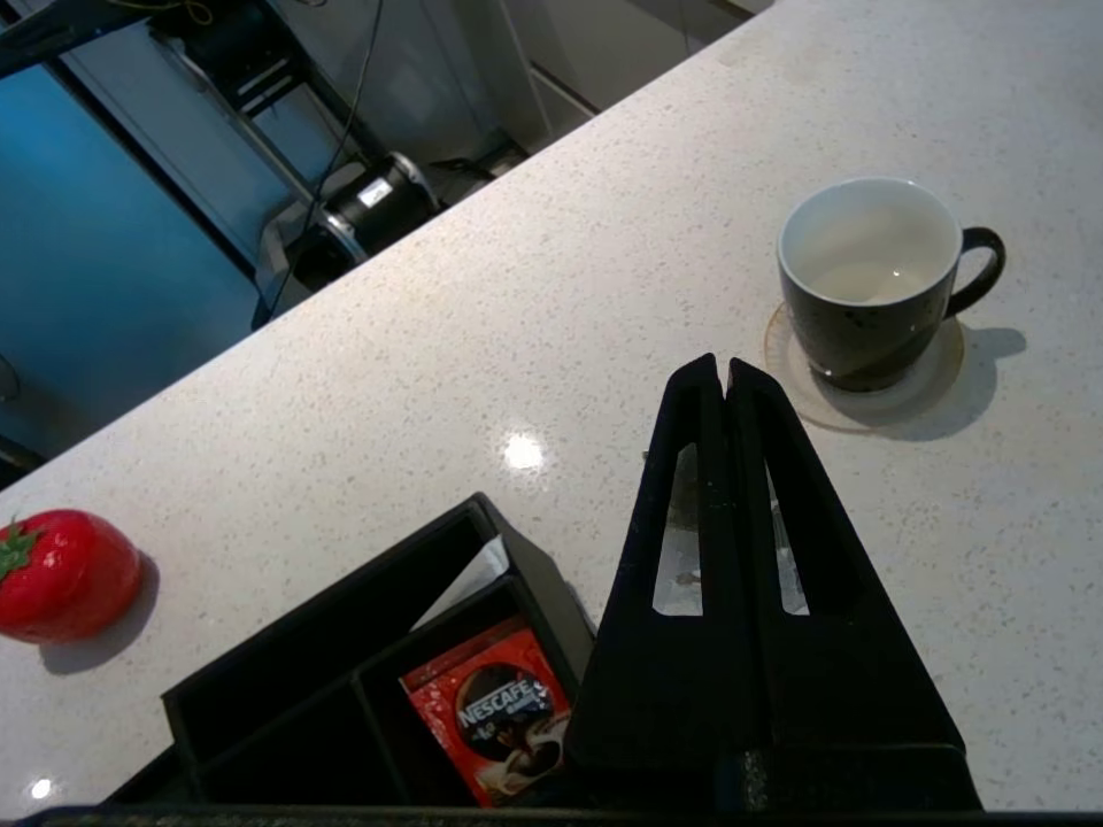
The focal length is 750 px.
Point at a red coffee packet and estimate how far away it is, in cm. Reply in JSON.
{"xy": [492, 706], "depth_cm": 32.9}
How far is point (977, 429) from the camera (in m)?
0.417
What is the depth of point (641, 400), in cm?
47.1
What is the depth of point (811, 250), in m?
0.394
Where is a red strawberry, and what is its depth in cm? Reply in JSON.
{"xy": [55, 573], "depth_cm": 40.9}
